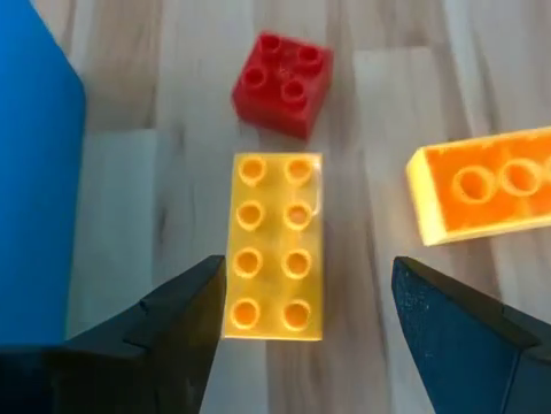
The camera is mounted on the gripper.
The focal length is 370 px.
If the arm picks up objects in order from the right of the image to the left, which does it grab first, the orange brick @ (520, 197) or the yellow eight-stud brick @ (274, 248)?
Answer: The orange brick.
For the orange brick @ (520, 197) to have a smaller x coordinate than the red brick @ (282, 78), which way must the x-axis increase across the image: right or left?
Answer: Left.
